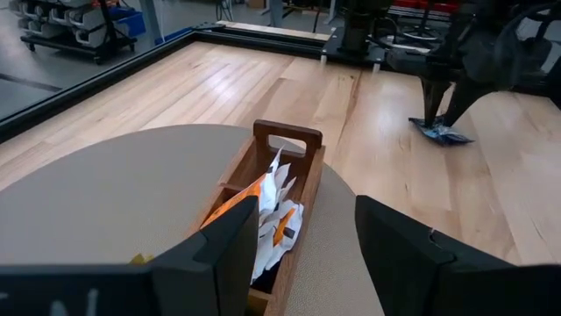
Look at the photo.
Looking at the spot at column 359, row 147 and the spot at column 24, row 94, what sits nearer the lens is the spot at column 359, row 147.
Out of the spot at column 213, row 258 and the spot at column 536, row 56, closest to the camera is the spot at column 213, row 258.
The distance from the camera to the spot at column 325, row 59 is 0.577 meters.
